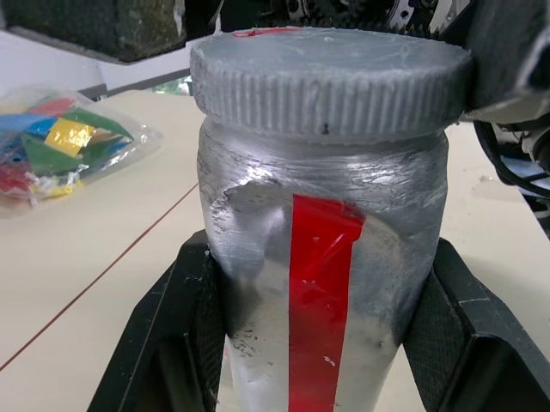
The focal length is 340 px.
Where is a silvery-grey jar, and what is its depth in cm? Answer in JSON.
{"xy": [326, 283], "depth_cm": 6.2}
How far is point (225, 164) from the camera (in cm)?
6.1
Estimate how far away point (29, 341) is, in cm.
21.7
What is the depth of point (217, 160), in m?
0.062
